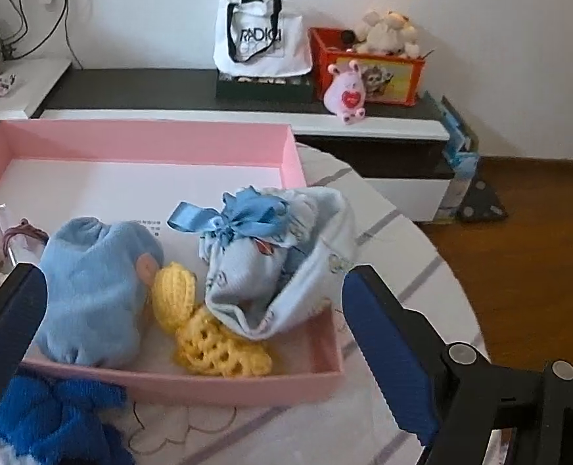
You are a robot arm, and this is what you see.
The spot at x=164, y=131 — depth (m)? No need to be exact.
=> about 0.36 m
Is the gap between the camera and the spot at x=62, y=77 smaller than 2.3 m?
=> yes
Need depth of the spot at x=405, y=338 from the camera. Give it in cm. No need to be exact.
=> about 9 cm
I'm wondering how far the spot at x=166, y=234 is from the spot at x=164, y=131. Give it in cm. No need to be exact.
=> about 11 cm
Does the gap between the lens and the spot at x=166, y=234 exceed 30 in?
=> no
